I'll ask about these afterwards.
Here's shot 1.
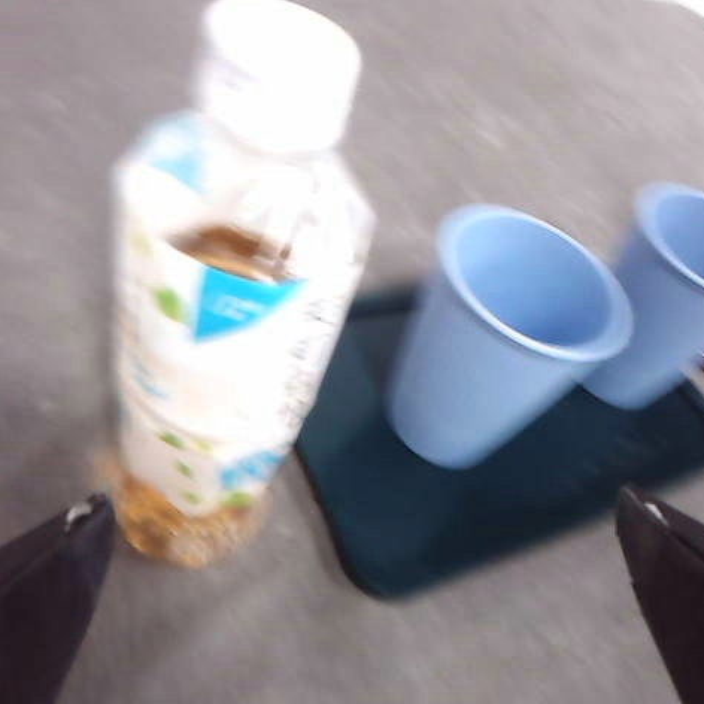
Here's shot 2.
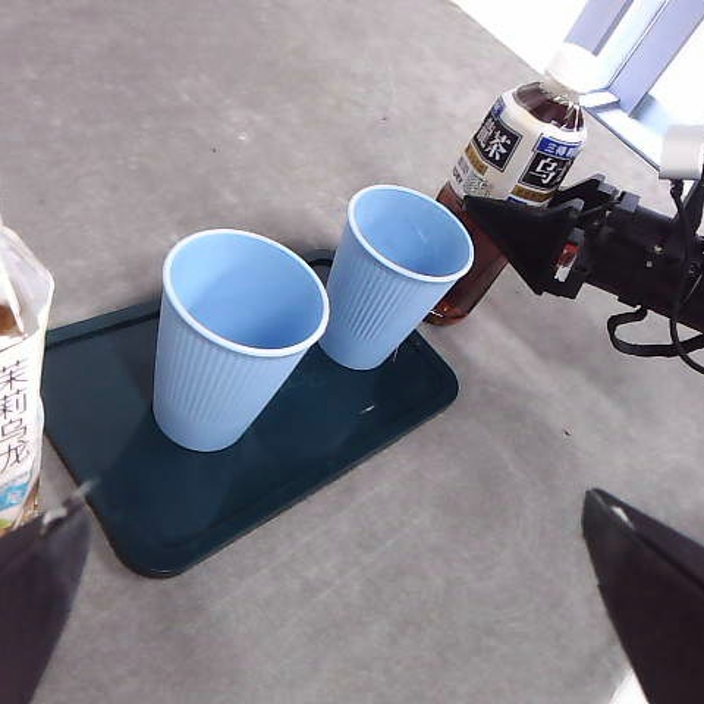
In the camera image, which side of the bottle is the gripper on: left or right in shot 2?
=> left
